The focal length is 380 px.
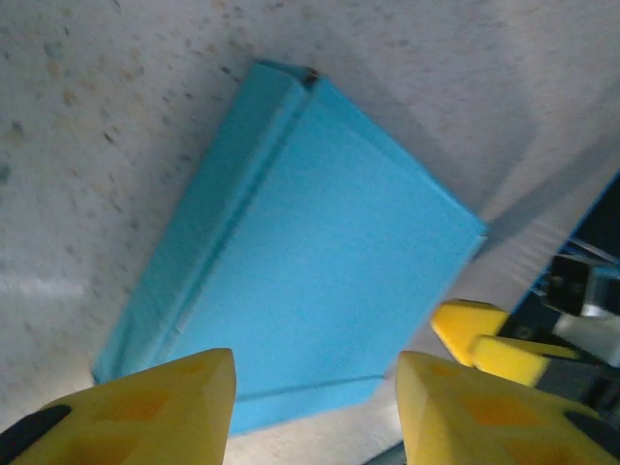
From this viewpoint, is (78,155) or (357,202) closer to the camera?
(78,155)

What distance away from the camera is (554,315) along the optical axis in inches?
26.11

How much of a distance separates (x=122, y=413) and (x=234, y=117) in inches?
3.51

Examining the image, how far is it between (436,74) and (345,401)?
207 millimetres

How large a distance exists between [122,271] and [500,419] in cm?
12.0

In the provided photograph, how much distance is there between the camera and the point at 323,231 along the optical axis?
0.147 metres

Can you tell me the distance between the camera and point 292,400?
0.205m

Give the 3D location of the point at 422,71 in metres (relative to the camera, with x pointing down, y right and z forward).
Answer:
(-0.075, 0.053, 0.175)

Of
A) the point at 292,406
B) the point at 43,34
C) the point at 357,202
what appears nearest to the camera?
the point at 43,34

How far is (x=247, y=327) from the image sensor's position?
147 millimetres

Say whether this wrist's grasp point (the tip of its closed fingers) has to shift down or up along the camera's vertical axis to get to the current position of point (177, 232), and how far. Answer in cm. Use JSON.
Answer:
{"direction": "up", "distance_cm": 3.4}

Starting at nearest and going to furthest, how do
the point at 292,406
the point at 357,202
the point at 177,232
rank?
the point at 177,232, the point at 357,202, the point at 292,406

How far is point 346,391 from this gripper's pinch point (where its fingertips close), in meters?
0.168

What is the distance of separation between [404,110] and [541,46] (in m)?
0.124

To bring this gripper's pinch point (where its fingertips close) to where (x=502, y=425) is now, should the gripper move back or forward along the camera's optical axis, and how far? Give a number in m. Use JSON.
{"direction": "back", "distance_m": 0.034}

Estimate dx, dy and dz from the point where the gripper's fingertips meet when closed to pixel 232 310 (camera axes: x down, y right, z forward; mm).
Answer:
(-6, -29, 44)

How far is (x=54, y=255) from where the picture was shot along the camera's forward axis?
11.3 centimetres

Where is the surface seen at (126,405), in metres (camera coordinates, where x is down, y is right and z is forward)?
(0.032, -0.033, 0.068)

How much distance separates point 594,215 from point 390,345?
61.0 cm

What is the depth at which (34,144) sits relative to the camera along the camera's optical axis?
0.096 m

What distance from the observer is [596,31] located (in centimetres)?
27.0

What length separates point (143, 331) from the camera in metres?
0.129

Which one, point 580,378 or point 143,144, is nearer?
point 143,144

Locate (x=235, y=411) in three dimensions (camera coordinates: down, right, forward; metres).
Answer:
(0.084, -0.035, 0.175)

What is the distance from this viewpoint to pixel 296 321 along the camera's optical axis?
0.548ft

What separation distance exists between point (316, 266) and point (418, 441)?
88mm
